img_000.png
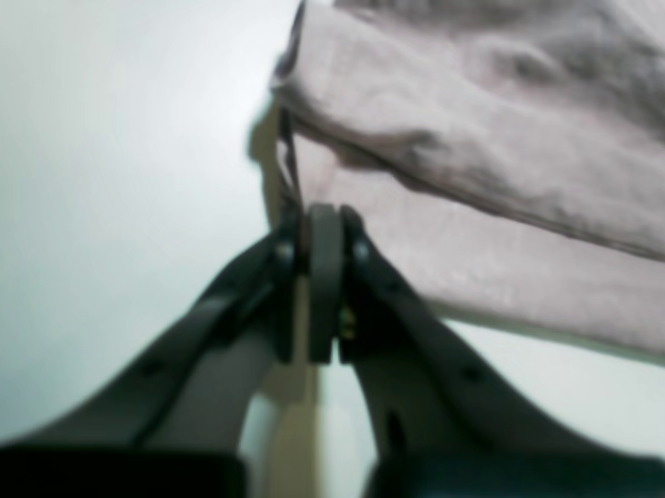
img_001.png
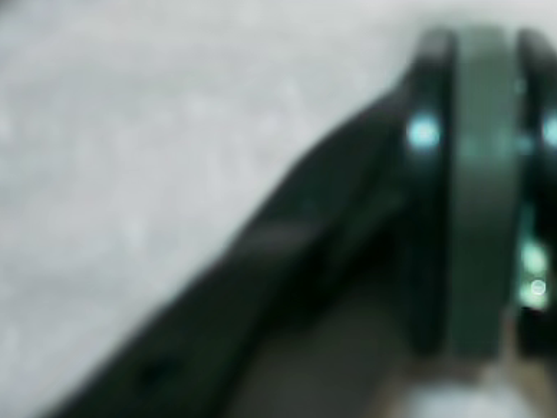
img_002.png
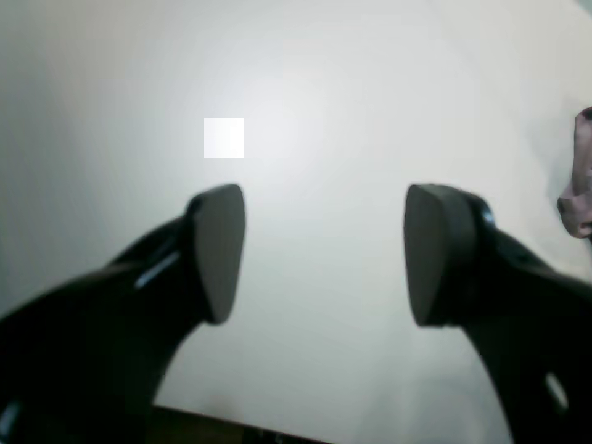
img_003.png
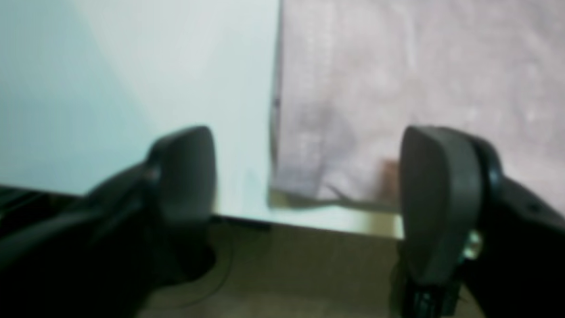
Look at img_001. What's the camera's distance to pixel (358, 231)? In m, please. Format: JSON {"result_m": 0.087}
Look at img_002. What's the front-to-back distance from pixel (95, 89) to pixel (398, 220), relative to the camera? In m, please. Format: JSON {"result_m": 0.042}
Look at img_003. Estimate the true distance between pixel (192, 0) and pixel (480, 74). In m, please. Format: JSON {"result_m": 0.104}
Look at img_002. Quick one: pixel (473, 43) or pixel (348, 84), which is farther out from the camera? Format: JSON {"result": "pixel (473, 43)"}
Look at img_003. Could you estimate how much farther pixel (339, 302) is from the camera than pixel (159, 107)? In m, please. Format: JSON {"result_m": 0.797}
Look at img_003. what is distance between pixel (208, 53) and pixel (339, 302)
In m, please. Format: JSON {"result_m": 0.918}
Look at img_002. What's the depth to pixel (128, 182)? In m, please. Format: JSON {"result_m": 0.237}
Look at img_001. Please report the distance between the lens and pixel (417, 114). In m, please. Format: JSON {"result_m": 0.098}
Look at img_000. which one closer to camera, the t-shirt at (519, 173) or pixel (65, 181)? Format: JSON {"result": "pixel (65, 181)"}
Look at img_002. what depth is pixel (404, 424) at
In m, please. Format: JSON {"result_m": 0.260}
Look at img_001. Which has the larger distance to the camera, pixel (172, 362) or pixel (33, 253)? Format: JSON {"result": "pixel (33, 253)"}
